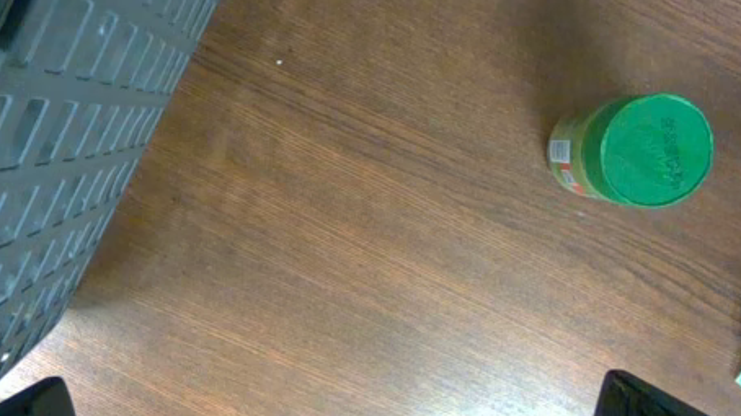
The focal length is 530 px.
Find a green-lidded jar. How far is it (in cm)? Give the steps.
Location: (629, 150)
Endpoints: (631, 97), (631, 206)
Span in pixels = 206 − 97 = 109 px
Real span ≈ 6.3 cm
Depth = focal length × real span ÷ span in pixels = 530 × 6.3 ÷ 109 = 30.6 cm
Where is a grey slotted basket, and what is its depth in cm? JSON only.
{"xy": [20, 136], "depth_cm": 18.3}
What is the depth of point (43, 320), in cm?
34.9
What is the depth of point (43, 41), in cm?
16.6
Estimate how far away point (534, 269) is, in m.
0.397
